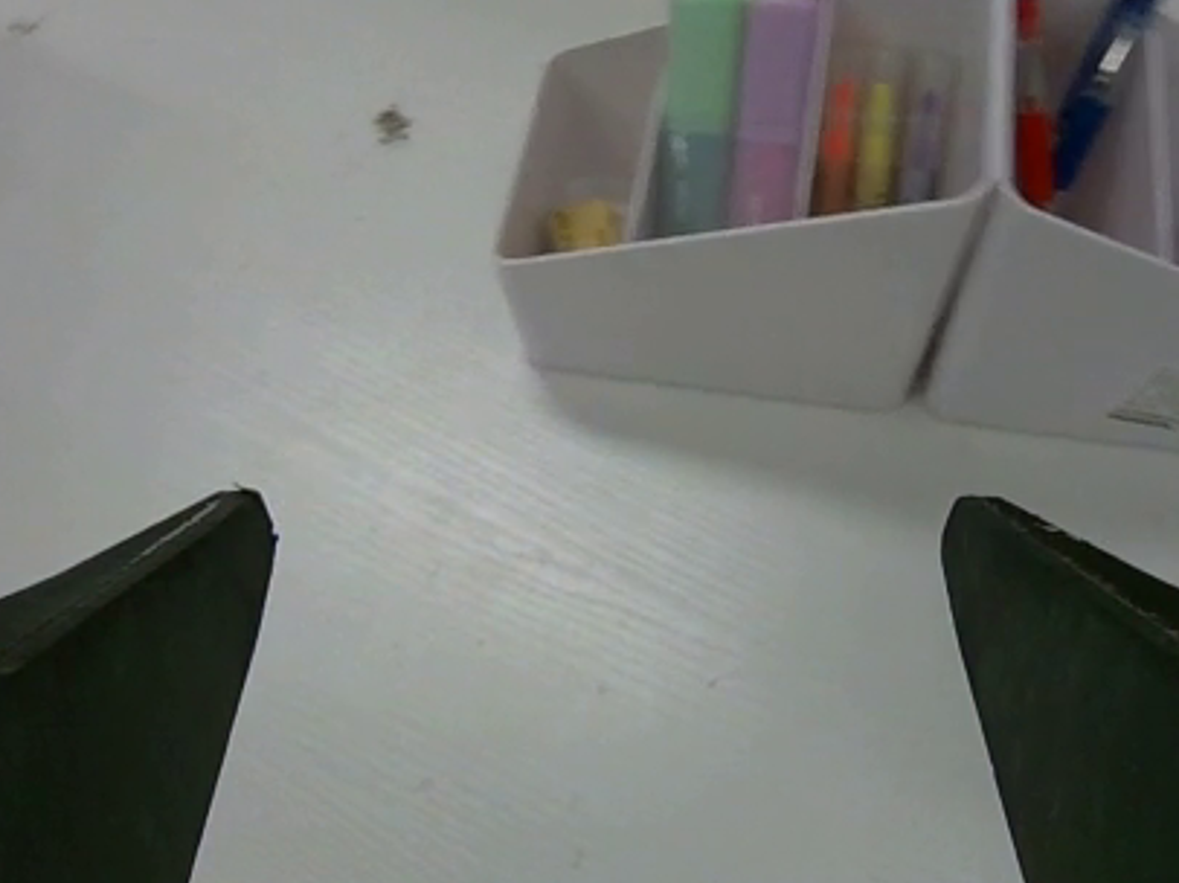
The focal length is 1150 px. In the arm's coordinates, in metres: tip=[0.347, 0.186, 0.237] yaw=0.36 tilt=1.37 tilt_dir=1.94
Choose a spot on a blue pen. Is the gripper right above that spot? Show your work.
Blue pen: at (1116, 36)
Going straight down, the gripper lands at: (657, 802)
Error right in the image ≈ 0.146 m
Error up in the image ≈ 0.198 m
Image right, in the arm's axes = (cos(yaw), sin(yaw)) = (cos(0.36), sin(0.36)) = (0.936, 0.352)
Image up, in the arm's axes = (-sin(yaw), cos(yaw)) = (-0.352, 0.936)
Move = error right * image right + error up * image up = 0.146 * (0.936, 0.352) + 0.198 * (-0.352, 0.936) = (0.067, 0.237) m
Target = tip + move = (0.347, 0.186) + (0.067, 0.237) = (0.414, 0.423) m
Length of the move = sqrt(0.067^2 + 0.237^2) = 0.246 m
Lined up (within 0.02 m)? 0.246 >= 0.02, so no
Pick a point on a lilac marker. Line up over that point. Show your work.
Lilac marker: at (779, 21)
Going straight down, the gripper lands at: (657, 802)
Error right in the image ≈ 0.045 m
Error up in the image ≈ 0.208 m
Image right, in the arm's axes = (cos(yaw), sin(yaw)) = (cos(0.36), sin(0.36)) = (0.936, 0.352)
Image up, in the arm's axes = (-sin(yaw), cos(yaw)) = (-0.352, 0.936)
Move = error right * image right + error up * image up = 0.045 * (0.936, 0.352) + 0.208 * (-0.352, 0.936) = (-0.031, 0.211) m
Target = tip + move = (0.347, 0.186) + (-0.031, 0.211) = (0.316, 0.397) m
Length of the move = sqrt((-0.031)^2 + 0.211^2) = 0.213 m
Lined up before moving (within 0.02 m)? 0.213 >= 0.02, so no
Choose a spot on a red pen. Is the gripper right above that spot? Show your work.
Red pen: at (1032, 85)
Going straight down, the gripper lands at: (657, 802)
Error right in the image ≈ 0.119 m
Error up in the image ≈ 0.184 m
Image right, in the arm's axes = (cos(yaw), sin(yaw)) = (cos(0.36), sin(0.36)) = (0.936, 0.352)
Image up, in the arm's axes = (-sin(yaw), cos(yaw)) = (-0.352, 0.936)
Move = error right * image right + error up * image up = 0.119 * (0.936, 0.352) + 0.184 * (-0.352, 0.936) = (0.047, 0.214) m
Target = tip + move = (0.347, 0.186) + (0.047, 0.214) = (0.394, 0.400) m
Length of the move = sqrt(0.047^2 + 0.214^2) = 0.219 m
Lined up (within 0.02 m)? 0.219 >= 0.02, so no
